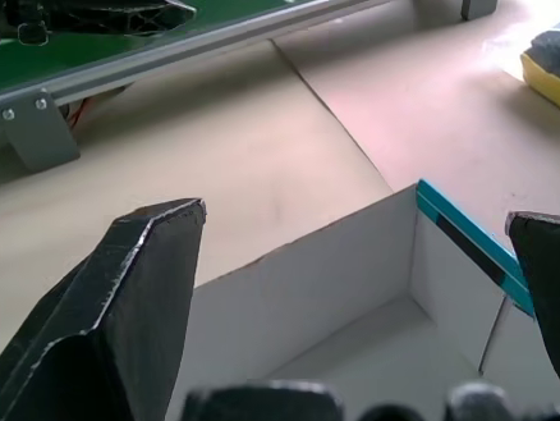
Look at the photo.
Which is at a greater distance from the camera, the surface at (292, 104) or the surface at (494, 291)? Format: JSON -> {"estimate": "surface at (292, 104)"}
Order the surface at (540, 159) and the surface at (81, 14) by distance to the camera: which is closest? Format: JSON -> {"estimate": "surface at (81, 14)"}
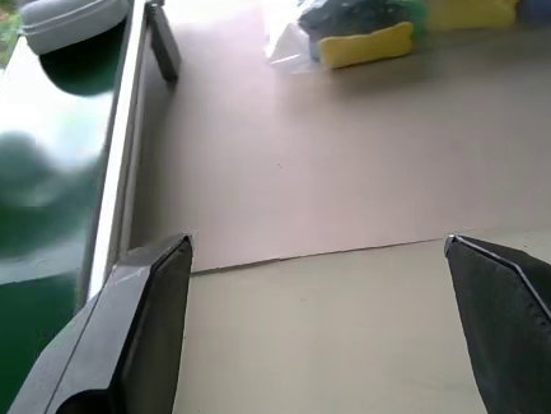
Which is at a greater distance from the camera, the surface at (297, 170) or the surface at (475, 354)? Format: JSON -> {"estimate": "surface at (297, 170)"}
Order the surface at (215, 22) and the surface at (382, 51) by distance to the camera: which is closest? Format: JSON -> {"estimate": "surface at (382, 51)"}
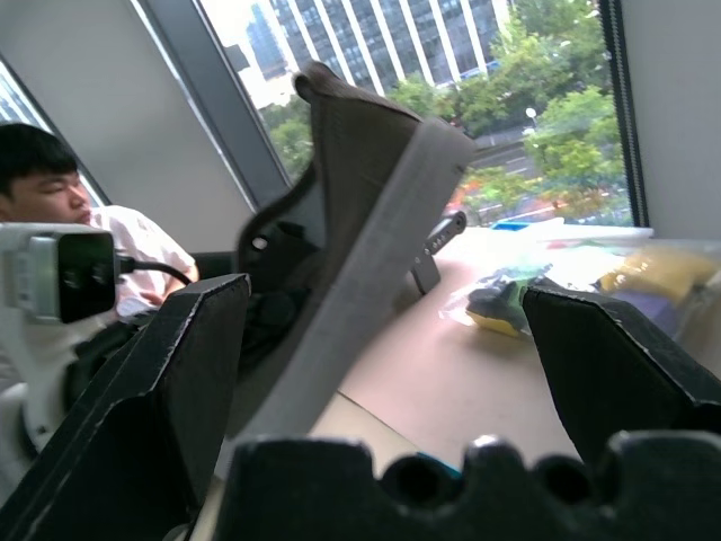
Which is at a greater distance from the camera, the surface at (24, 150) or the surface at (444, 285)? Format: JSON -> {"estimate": "surface at (24, 150)"}
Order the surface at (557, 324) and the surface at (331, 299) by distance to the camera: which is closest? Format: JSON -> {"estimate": "surface at (557, 324)"}
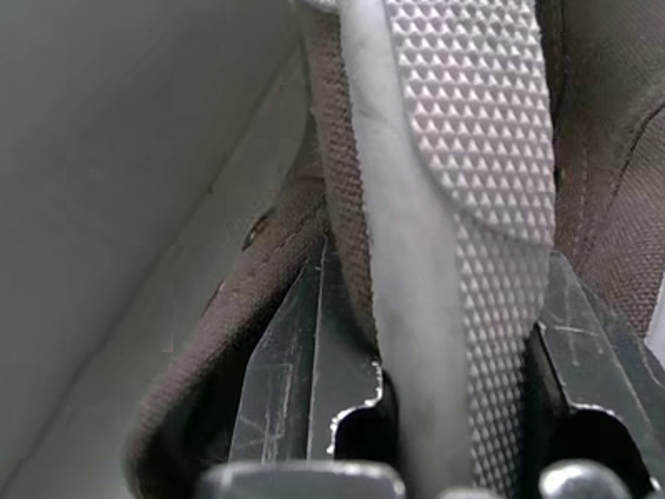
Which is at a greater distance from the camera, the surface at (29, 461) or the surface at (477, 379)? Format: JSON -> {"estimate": "surface at (29, 461)"}
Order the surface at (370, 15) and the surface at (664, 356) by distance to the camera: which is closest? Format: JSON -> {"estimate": "surface at (370, 15)"}
